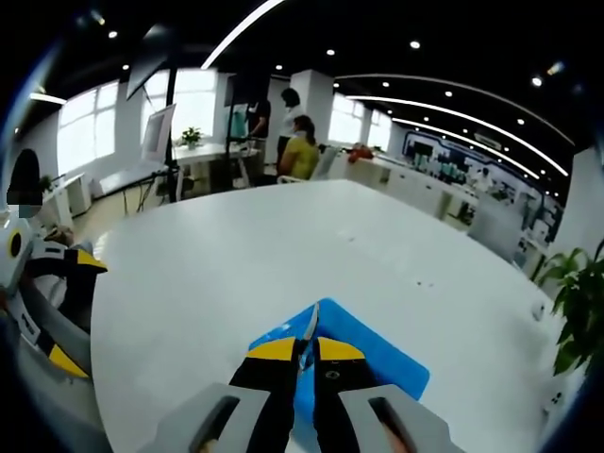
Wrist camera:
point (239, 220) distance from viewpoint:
513 millimeters.
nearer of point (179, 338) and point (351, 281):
Point (179, 338).
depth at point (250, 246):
412 millimeters.
